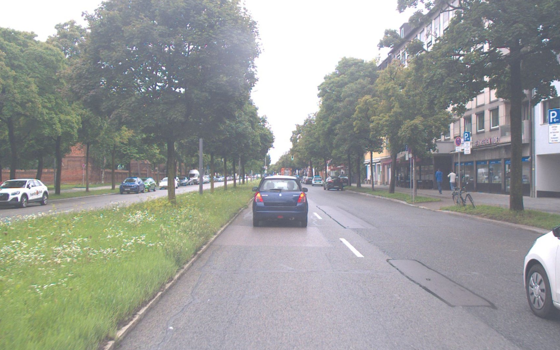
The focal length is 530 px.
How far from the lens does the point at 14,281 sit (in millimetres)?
5703

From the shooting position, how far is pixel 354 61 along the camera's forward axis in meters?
54.0

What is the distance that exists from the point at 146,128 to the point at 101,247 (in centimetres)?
1509

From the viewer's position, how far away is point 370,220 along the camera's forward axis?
1837 centimetres

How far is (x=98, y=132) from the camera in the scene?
42711 millimetres

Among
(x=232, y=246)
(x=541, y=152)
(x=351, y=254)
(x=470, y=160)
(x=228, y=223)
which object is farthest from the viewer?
(x=470, y=160)

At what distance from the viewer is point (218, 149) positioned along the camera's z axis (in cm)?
3610

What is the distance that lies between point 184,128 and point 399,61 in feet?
73.3

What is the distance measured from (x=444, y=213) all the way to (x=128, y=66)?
13.9 m

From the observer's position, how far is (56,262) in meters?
7.06

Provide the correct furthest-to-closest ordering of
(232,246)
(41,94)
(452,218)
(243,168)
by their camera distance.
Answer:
(243,168) > (41,94) > (452,218) > (232,246)

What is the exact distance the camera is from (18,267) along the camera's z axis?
660 cm

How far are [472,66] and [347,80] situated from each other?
3463cm

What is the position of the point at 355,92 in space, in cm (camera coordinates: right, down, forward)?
(680, -705, 4712)

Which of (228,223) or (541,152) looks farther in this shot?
(541,152)

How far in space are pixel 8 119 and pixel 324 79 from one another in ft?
104

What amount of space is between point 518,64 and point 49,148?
142 ft

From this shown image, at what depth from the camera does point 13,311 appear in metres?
4.74

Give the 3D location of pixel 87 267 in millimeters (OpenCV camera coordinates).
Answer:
(-2369, 1079, 6546)

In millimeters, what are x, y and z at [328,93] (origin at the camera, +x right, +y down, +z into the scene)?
(4898, -7955, 53771)

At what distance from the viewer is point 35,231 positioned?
33.2ft

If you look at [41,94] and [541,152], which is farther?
[41,94]

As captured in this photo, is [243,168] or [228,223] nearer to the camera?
[228,223]
